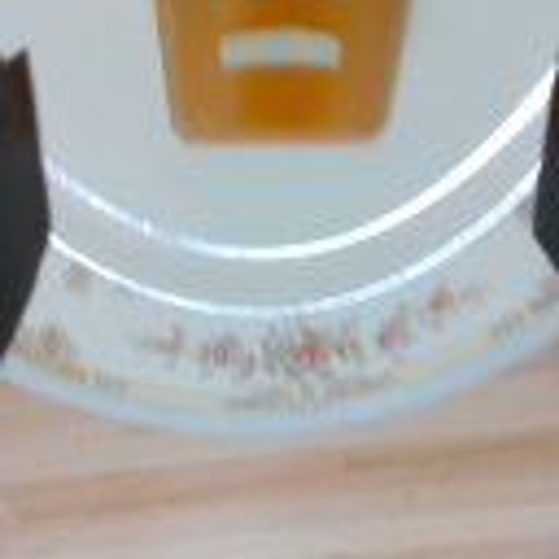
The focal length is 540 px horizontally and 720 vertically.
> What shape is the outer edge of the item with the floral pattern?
Curved, like a circle
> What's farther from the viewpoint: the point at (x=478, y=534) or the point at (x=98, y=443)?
The point at (x=478, y=534)
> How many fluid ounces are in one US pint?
16 fluid ounces
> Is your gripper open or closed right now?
Open
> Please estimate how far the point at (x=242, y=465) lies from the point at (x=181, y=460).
Around 2.9 cm
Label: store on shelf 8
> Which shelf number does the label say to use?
Shelf 8
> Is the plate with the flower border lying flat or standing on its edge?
Lying flat
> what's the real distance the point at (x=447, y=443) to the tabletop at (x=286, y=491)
Around 8.0 cm
